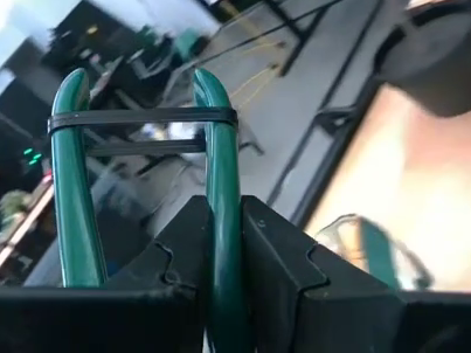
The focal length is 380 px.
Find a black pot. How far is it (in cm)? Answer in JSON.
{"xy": [433, 66], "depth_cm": 41.3}
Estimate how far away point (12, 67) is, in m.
4.03
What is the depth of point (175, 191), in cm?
309.7
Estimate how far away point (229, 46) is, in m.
4.34
